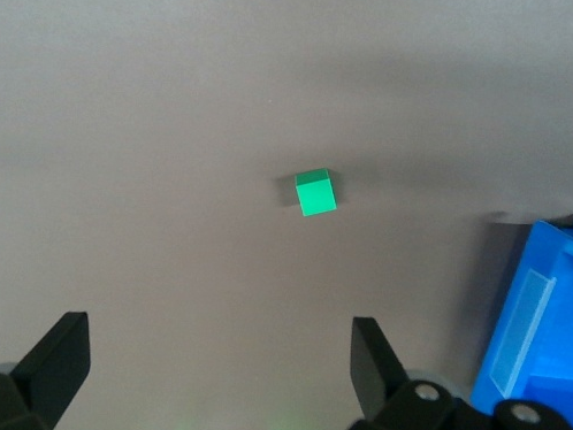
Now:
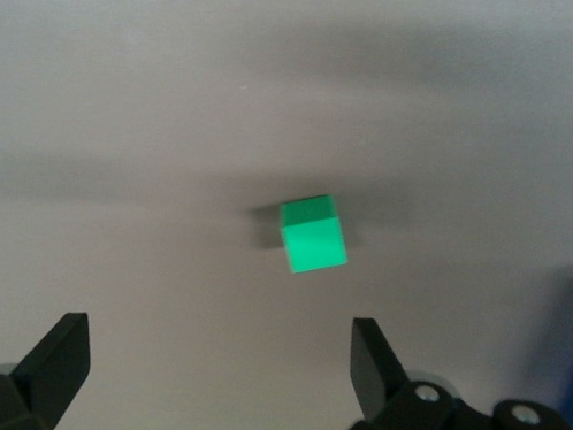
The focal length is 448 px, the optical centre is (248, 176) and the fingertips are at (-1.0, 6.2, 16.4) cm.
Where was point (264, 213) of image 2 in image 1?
[283, 180]
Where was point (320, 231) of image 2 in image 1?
[320, 188]
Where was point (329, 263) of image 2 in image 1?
[323, 210]
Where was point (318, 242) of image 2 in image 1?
[318, 196]
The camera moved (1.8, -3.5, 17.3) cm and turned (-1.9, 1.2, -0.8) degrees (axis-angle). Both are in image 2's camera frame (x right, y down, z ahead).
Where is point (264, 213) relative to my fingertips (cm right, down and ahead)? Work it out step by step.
In image 1: (283, 180)
Lens distortion: small
With the camera's turn undone = (283, 180) rotated by (1.9, -1.2, 0.8) degrees = (274, 166)
Disparity in y = 166 − 213 = -47 px
Pixels from centre = 166 − 176 = -10 px
Depth = (focal length × move down − pixels from centre × move ahead) ÷ disparity = (448 × (-3.5) − (-10) × 17.3) ÷ (-47) = (-1568 − (-173)) ÷ (-47) = -1395 ÷ (-47) = 29.7 cm
Right of the camera = (x − centre x) × depth ÷ focal length = (264 − 248) × 29.7 ÷ 448 = 1.1 cm
Down from the camera = (y − centre y) × depth ÷ focal length = (213 − 176) × 29.7 ÷ 448 = 2.5 cm
Offset = (right, down, depth) − fingertips = (1.1, 2.5, 29.7) − (-1.0, 6.2, 16.4) = (2.1, -3.7, 13.3) cm
If I closed now, would that point be between the fingertips? no
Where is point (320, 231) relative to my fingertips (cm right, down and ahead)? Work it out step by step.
In image 1: (320, 188)
Lens distortion: small
With the camera's turn undone = (320, 188) rotated by (1.9, -1.2, 0.8) degrees = (310, 174)
Disparity in y = 174 − 231 = -57 px
Pixels from centre = 174 − 176 = -2 px
Depth = (focal length × move down − pixels from centre × move ahead) ÷ disparity = (448 × (-3.5) − (-2) × 17.3) ÷ (-57) = (-1568 − (-34.6)) ÷ (-57) = -1533.4 ÷ (-57) = 26.9 cm
Right of the camera = (x − centre x) × depth ÷ focal length = (320 − 248) × 26.9 ÷ 448 = 4.3 cm
Down from the camera = (y − centre y) × depth ÷ focal length = (231 − 176) × 26.9 ÷ 448 = 3.3 cm
Offset = (right, down, depth) − fingertips = (4.3, 3.3, 26.9) − (-1.0, 6.2, 16.4) = (5.3, -2.9, 10.5) cm
If I closed now, would that point be between the fingertips? no
